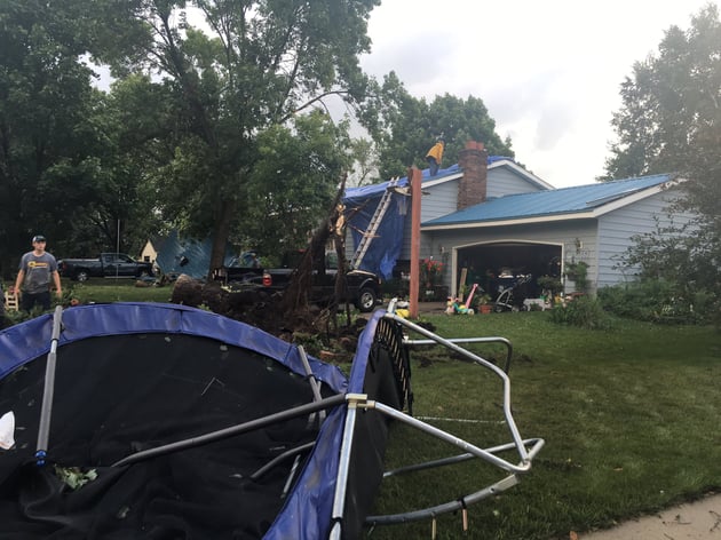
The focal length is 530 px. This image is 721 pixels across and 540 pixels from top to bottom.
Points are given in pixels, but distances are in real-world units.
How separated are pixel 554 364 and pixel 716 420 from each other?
261 cm

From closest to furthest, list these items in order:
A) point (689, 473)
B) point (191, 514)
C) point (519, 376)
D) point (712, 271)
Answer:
point (191, 514) < point (689, 473) < point (519, 376) < point (712, 271)

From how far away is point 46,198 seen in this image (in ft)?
61.9

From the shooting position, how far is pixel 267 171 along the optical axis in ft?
50.1

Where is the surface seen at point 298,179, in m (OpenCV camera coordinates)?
(-1.79, -2.61, 15.26)

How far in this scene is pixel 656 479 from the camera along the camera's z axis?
3768 mm

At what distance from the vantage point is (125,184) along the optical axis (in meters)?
24.6

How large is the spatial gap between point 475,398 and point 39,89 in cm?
1821

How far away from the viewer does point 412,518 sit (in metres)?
2.72

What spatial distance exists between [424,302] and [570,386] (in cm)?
1108

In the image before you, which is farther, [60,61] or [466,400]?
[60,61]

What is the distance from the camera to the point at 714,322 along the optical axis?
28.1ft

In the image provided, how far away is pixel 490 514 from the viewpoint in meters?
3.27

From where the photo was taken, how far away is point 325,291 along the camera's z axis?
41.3ft

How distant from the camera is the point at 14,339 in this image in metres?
3.74

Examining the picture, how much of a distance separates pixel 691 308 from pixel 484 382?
303 inches

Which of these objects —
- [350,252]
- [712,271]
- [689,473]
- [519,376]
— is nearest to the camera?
[689,473]

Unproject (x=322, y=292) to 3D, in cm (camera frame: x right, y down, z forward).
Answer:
(-87, 51, 1207)

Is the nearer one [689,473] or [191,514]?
[191,514]

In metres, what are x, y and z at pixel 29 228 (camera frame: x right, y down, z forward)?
(-12.17, -1.53, 19.55)

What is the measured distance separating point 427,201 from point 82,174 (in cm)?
1200

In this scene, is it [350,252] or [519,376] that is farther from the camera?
[350,252]

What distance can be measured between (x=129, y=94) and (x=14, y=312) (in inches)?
498
